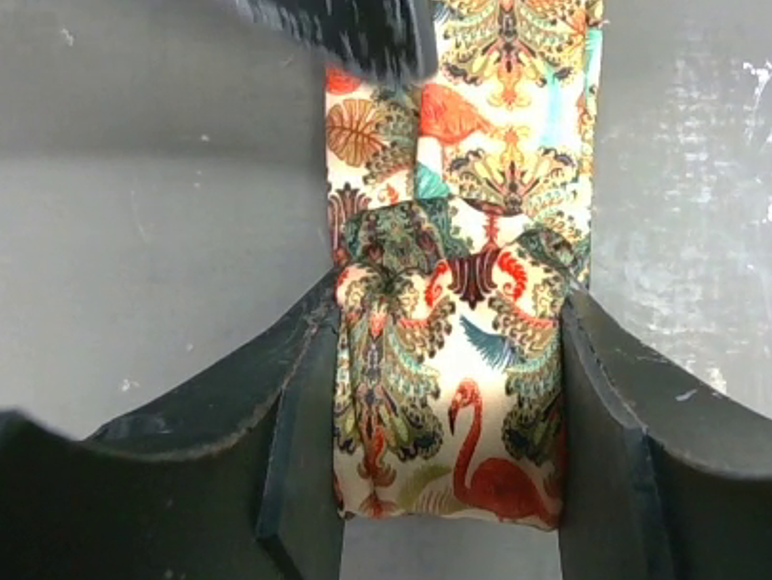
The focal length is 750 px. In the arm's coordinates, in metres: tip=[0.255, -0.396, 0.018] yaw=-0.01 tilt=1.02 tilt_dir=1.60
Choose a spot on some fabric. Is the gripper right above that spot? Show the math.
Fabric: pixel (460, 176)
Going straight down, the gripper lands at: (451, 287)
Error right in the picture ≈ 0.002 m
Error up in the picture ≈ 0.021 m
Picture right, in the arm's axes = (cos(yaw), sin(yaw)) = (cos(-0.01), sin(-0.01)) = (1.000, -0.010)
Picture up, in the arm's axes = (-sin(yaw), cos(yaw)) = (0.010, 1.000)
Move = error right × picture right + error up × picture up = 0.002 × (1.000, -0.010) + 0.021 × (0.010, 1.000) = (0.002, 0.021) m
New position = tip + move = (0.255, -0.396) + (0.002, 0.021) = (0.257, -0.375) m
Distance to move = √(0.002² + 0.021²) = 0.021 m
Lined up (within 0.02 m)? 0.021 ≥ 0.02, so no
